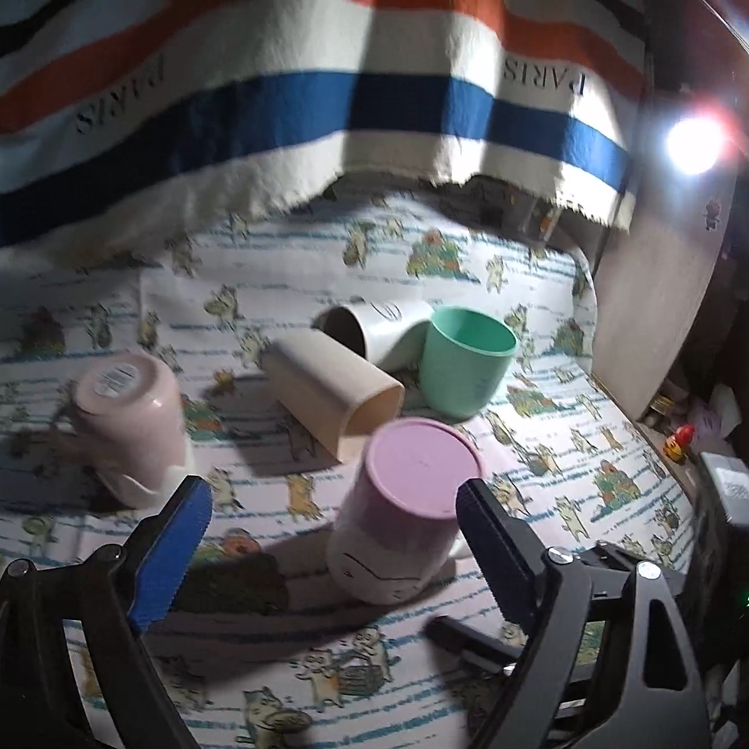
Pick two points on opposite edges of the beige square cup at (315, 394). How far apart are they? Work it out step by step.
Real size ~ 7.5 cm
Edges: (294, 417), (356, 354)
Apparent size = sqrt((356 - 294)**2 + (417 - 354)**2) = 88 px
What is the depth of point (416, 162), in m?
0.280
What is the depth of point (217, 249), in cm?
34.7
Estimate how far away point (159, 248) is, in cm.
33.2
